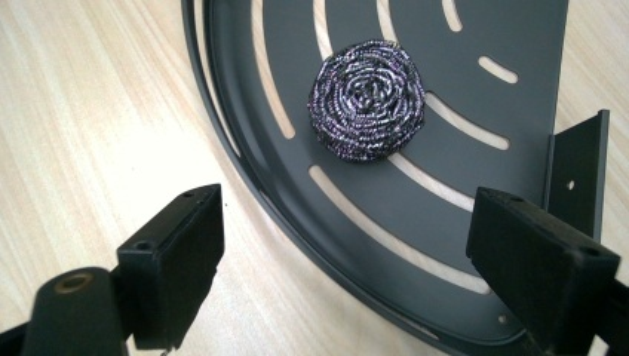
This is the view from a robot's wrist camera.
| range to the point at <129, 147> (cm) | 20 |
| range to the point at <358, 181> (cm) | 19 |
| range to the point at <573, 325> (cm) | 6 |
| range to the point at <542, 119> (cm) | 19 |
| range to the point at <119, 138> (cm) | 20 |
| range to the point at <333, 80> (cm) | 16 |
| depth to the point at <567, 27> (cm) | 19 |
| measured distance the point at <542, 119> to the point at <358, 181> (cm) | 11 |
